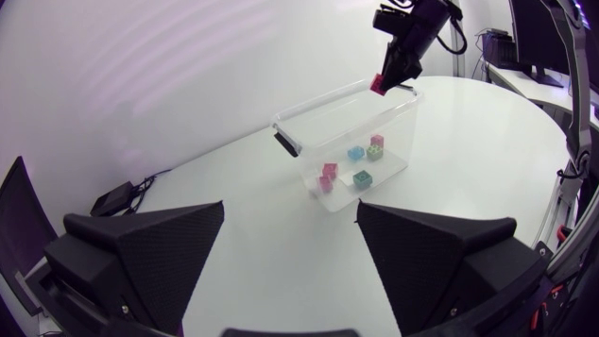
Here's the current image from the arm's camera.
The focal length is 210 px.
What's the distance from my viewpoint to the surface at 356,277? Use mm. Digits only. 306
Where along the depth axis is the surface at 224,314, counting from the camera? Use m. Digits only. 0.291
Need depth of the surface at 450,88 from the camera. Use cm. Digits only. 72.6
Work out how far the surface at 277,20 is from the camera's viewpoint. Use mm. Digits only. 652
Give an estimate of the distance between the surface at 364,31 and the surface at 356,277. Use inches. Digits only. 36.9
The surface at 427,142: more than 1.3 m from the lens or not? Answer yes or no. No.
